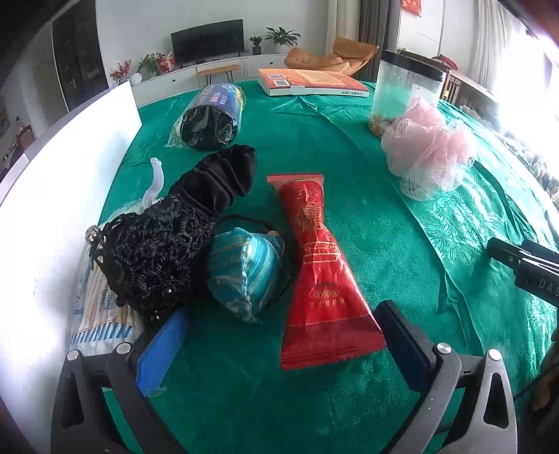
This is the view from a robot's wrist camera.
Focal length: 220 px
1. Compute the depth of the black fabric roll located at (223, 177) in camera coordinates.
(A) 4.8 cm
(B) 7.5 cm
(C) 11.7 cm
C
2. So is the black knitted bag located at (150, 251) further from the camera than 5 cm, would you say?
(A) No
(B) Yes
B
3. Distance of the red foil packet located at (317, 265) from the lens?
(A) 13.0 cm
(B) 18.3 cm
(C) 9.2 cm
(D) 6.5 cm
C
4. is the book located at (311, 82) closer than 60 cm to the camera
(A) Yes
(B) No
A
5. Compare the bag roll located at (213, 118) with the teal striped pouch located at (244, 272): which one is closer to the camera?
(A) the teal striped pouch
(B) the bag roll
A
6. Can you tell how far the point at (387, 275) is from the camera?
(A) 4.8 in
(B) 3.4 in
A
